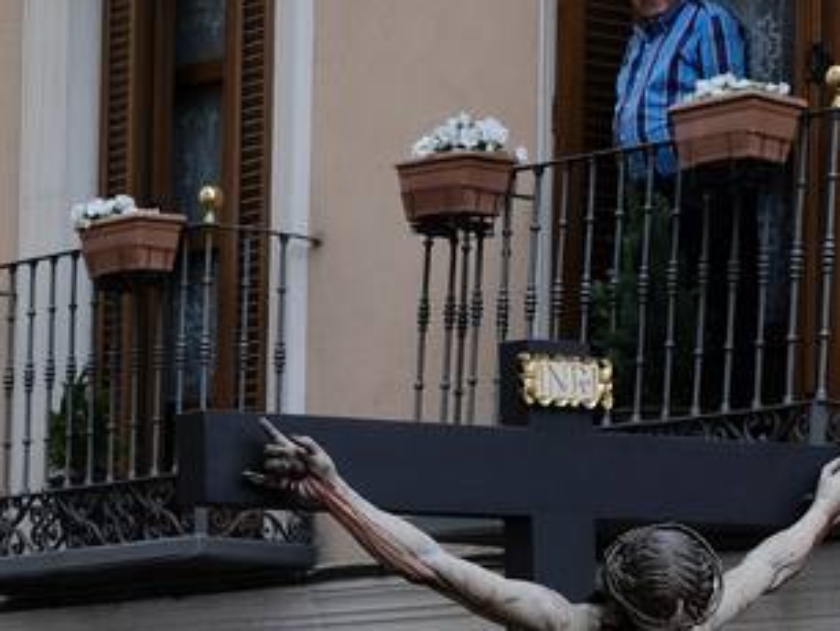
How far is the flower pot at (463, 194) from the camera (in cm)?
1158.6
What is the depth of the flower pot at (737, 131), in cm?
1093.0
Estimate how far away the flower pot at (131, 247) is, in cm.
1295.3
